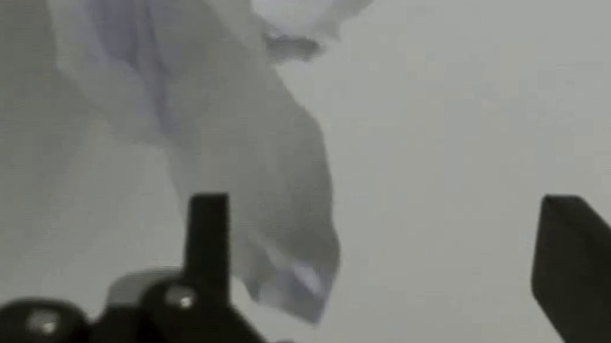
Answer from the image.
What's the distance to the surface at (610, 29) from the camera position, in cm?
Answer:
Approx. 29.4 cm
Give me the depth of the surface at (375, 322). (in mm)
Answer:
Approx. 338 mm
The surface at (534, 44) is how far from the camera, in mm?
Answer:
Approx. 285 mm
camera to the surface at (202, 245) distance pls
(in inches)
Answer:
Approx. 5.5 in
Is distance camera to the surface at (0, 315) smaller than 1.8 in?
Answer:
No
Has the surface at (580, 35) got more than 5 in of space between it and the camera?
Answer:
Yes
